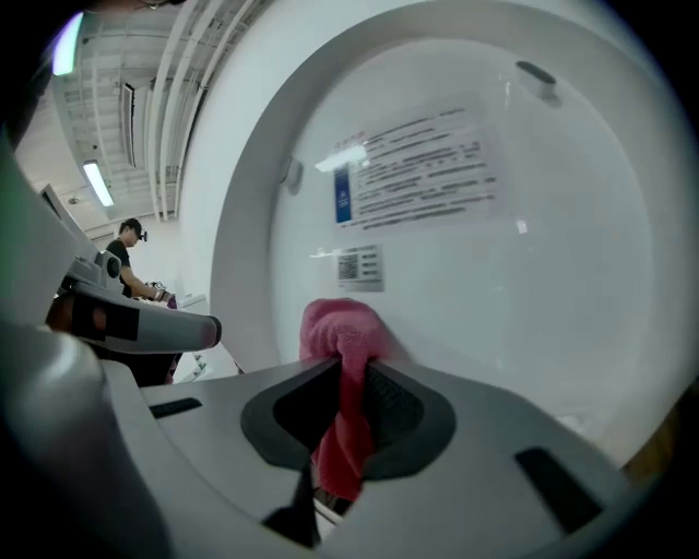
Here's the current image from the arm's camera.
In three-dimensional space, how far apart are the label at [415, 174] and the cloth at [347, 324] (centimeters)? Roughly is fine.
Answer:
12 cm
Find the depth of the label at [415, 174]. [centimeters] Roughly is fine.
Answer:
11 cm
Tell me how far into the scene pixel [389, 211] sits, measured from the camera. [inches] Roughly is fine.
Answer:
5 in
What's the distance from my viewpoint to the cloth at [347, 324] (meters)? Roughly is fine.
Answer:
0.11 m
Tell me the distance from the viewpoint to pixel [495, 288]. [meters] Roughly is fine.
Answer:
0.09 m
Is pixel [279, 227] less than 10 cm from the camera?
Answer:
no
